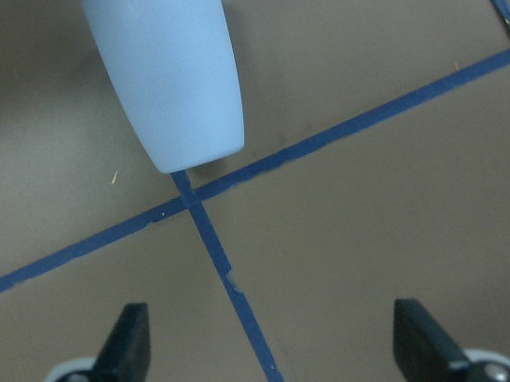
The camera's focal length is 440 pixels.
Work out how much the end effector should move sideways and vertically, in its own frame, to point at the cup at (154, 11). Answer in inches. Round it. left 2 and up 5
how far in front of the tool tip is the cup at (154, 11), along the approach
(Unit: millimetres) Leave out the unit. 71
